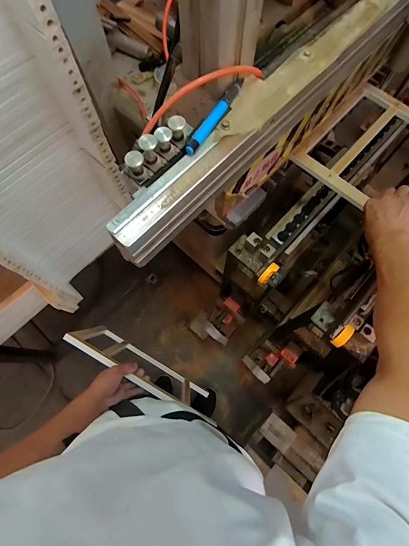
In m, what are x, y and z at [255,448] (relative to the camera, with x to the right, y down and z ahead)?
(0.223, 0.764, 1.265)

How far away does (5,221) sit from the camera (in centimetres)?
56.6

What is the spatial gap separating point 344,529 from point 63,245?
0.74 m

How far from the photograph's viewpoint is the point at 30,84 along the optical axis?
43.4 cm

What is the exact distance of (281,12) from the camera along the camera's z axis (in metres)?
0.70

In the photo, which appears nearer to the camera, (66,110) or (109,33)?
(66,110)

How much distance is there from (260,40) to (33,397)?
182.5 centimetres

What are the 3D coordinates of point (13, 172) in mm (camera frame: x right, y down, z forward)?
(-337, -176, 512)

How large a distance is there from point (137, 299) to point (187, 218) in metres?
1.20

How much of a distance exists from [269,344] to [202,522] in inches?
33.87

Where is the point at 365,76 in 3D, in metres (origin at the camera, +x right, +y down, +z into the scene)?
(0.316, -0.386, 0.570)

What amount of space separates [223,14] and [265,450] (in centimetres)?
141.4

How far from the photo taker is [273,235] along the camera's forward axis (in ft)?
2.37

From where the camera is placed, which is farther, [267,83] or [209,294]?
[209,294]

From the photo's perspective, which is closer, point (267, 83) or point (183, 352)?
point (267, 83)

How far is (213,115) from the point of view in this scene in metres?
0.33

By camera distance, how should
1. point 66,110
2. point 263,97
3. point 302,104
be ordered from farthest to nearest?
1. point 66,110
2. point 302,104
3. point 263,97

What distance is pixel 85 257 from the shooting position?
2.734 feet

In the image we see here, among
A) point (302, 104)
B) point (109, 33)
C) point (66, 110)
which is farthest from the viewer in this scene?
point (109, 33)

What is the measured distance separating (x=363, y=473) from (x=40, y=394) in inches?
67.69

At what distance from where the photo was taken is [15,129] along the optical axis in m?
0.47

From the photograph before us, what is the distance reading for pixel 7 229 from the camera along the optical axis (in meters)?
0.58

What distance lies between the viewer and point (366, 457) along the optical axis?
0.23m
